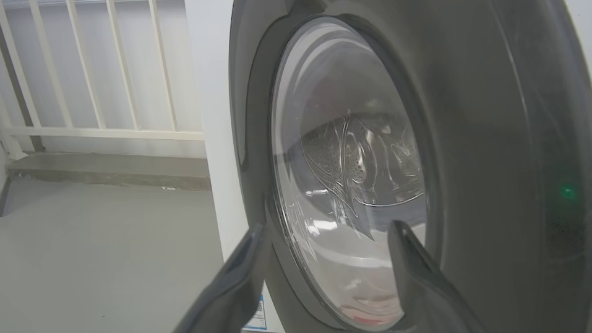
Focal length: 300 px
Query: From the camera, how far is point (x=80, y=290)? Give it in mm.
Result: 770 millimeters.
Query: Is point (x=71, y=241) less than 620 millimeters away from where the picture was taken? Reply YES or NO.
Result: NO.
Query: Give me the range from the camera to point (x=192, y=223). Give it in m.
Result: 1.095 meters.
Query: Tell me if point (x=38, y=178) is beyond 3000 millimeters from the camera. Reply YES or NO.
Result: NO.
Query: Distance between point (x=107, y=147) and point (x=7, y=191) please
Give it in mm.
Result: 447 millimeters.
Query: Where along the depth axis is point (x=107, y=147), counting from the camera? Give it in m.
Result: 1.603 meters.
